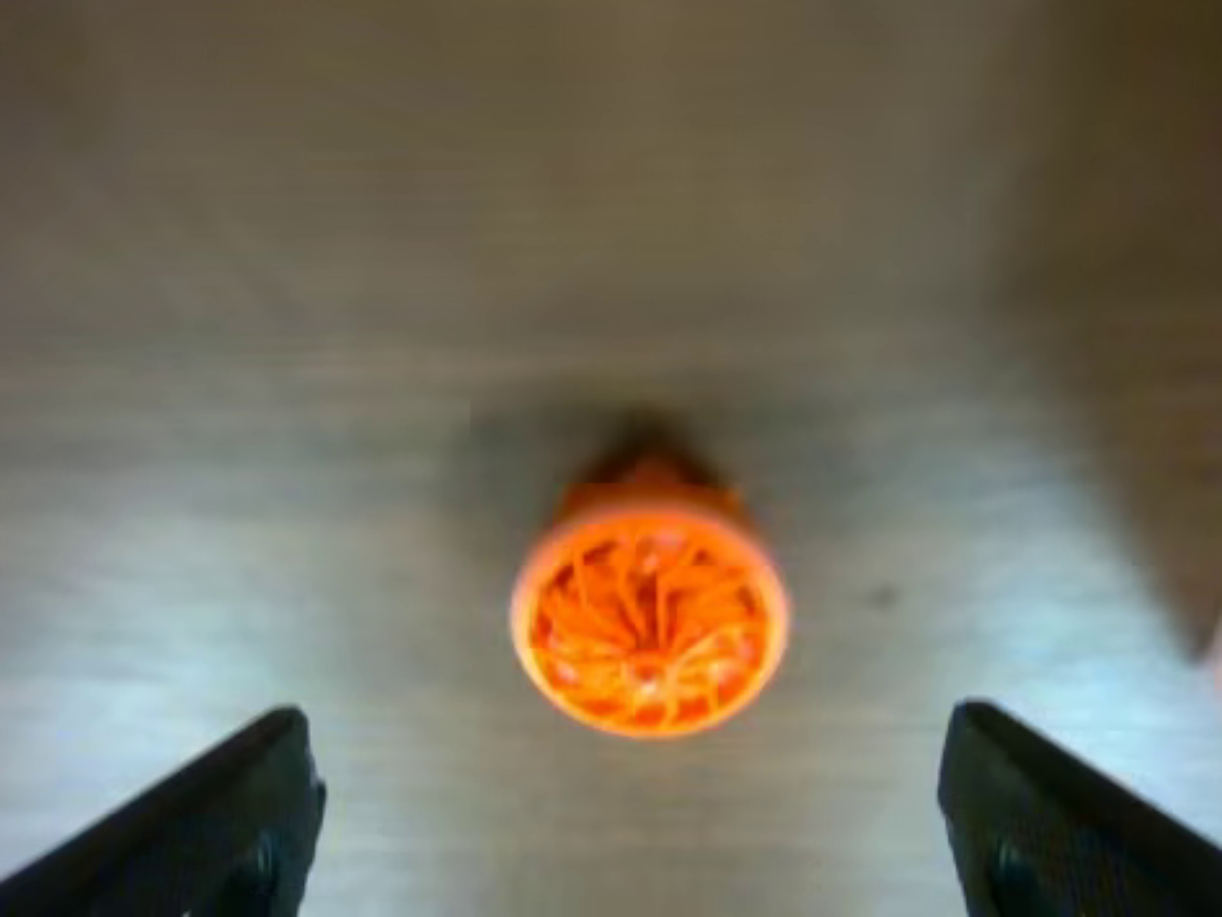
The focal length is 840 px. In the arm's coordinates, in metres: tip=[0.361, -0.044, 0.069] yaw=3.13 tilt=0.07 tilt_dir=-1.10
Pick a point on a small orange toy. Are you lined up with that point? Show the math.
Small orange toy: at (649, 616)
Spot straight below the gripper: (644, 522)
Gap right in the picture ≈ 0.001 m
Gap up in the picture ≈ -0.016 m
Picture right, in the arm's axes = (cos(yaw), sin(yaw)) = (cos(3.13), sin(3.13)) = (-1.000, 0.012)
Picture up, in the arm's axes = (-sin(yaw), cos(yaw)) = (-0.012, -1.000)
Move = gap right × picture right + gap up × picture up = 0.001 × (-1.000, 0.012) + (-0.016) × (-0.012, -1.000) = (-0.001, 0.016) m
Target = tip + move = (0.361, -0.044) + (-0.001, 0.016) = (0.360, -0.028) m
Distance to move = √((-0.001)² + 0.016²) = 0.016 m
Lined up (within 0.02 m)? 0.016 < 0.02, so yes
